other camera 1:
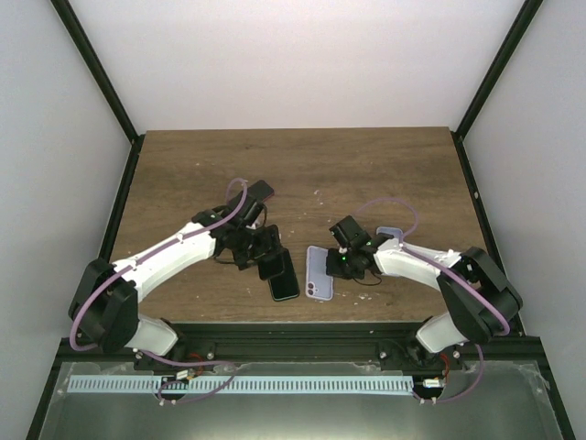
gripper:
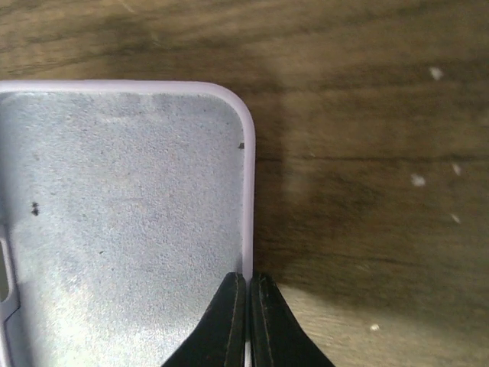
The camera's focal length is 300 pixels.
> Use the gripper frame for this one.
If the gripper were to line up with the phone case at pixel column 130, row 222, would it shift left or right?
left
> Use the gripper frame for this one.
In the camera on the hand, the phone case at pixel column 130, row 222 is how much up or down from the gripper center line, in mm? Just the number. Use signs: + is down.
-11
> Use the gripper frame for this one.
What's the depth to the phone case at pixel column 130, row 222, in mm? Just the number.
113
